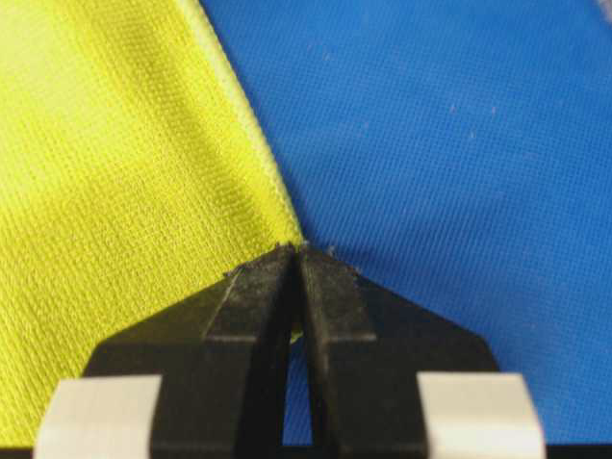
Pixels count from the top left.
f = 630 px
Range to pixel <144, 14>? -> Roughly 17.1 cm.
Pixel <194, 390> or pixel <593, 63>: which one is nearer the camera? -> Pixel <194, 390>.
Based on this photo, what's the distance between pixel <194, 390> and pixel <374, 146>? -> Roughly 11.3 cm.
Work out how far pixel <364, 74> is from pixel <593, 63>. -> Roughly 7.0 cm.
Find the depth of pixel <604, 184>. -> Roughly 18.2 cm.
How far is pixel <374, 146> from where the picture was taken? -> Roughly 17.6 cm.
